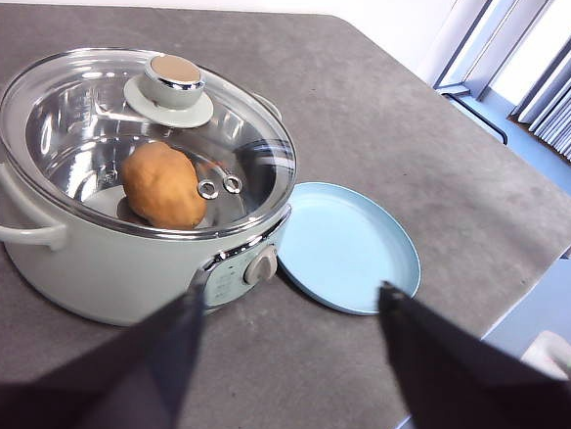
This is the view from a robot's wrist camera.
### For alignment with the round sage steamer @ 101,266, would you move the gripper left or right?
Pretty sure it's left.

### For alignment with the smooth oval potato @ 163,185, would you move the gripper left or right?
Pretty sure it's left.

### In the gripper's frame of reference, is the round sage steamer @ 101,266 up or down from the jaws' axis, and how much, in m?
The up/down move of the end effector in its own frame that lines it up with the round sage steamer @ 101,266 is 0.077 m down.

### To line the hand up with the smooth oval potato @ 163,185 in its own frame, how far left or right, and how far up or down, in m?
The gripper should go 0.111 m left and 0.044 m down.

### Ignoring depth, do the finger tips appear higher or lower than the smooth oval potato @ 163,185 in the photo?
The finger tips are lower in the photo.

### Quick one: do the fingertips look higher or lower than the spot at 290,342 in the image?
The fingertips are higher in the image.

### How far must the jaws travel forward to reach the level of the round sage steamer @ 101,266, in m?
Estimated 0.164 m.

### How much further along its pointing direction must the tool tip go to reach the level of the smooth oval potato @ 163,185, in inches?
Estimated 9.8 in.

